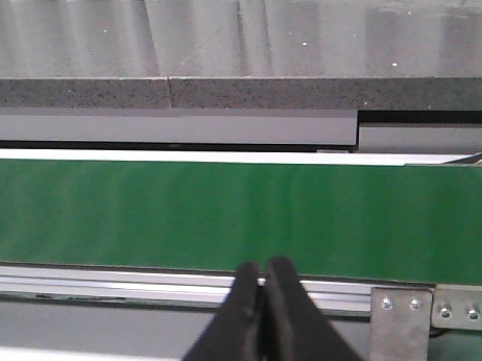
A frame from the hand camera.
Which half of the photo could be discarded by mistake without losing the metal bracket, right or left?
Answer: Left.
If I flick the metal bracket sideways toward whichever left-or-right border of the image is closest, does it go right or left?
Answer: Right.
